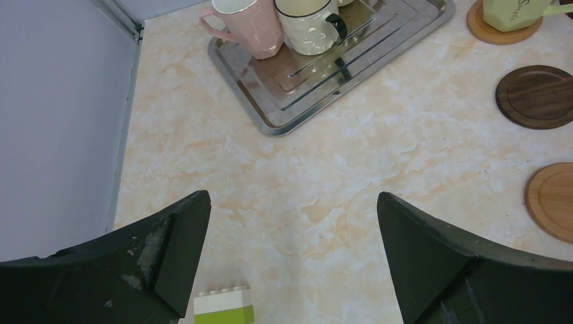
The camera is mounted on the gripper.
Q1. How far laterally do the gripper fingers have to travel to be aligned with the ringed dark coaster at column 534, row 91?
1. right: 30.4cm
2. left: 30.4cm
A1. 1.

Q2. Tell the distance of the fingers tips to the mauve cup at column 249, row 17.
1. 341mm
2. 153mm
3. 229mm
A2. 1.

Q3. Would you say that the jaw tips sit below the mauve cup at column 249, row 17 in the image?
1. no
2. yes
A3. 2.

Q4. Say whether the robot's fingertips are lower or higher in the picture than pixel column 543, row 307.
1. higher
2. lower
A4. 1.

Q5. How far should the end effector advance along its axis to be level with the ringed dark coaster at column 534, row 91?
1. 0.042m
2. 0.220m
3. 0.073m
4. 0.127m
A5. 2.

